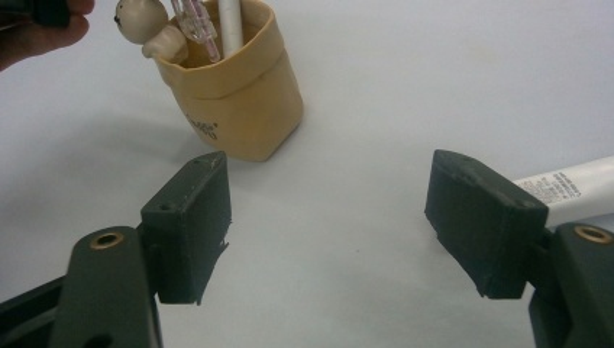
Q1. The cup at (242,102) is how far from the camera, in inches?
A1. 6.8 in.

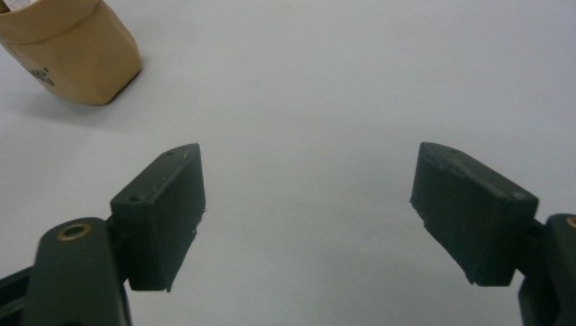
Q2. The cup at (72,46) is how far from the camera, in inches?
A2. 7.5 in.

